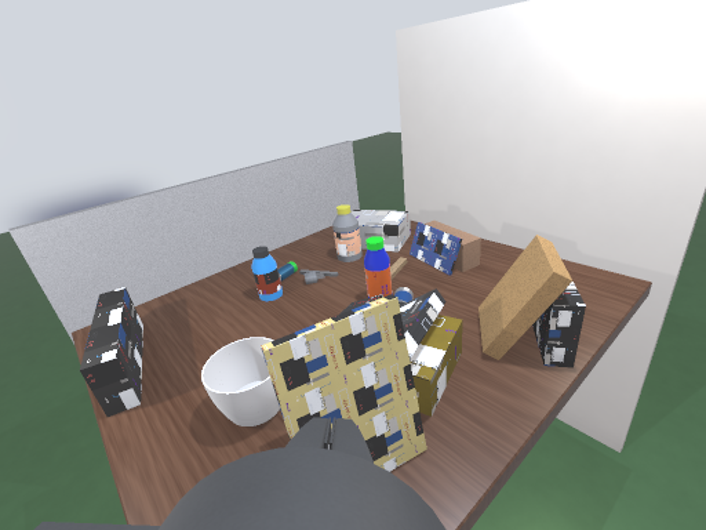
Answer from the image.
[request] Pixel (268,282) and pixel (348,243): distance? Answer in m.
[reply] 0.206
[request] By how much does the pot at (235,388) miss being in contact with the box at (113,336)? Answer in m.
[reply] 0.121
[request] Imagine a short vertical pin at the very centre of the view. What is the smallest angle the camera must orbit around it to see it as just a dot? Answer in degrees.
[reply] 63
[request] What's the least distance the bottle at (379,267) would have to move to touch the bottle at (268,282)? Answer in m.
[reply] 0.180
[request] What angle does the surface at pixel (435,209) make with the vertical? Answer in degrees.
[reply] 0
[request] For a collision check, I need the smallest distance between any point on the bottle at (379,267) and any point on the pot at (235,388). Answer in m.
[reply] 0.220
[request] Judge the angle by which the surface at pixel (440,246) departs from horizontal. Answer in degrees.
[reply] 68
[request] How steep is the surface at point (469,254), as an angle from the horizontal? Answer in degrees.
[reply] 90
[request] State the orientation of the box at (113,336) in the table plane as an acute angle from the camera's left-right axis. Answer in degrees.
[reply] 63
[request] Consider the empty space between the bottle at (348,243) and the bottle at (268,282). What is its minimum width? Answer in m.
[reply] 0.161
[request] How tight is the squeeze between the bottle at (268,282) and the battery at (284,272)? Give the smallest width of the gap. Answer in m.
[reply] 0.024
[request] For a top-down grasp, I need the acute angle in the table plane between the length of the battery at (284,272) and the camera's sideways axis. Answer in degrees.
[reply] 55
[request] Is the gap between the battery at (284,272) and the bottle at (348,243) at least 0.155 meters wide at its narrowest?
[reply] No.
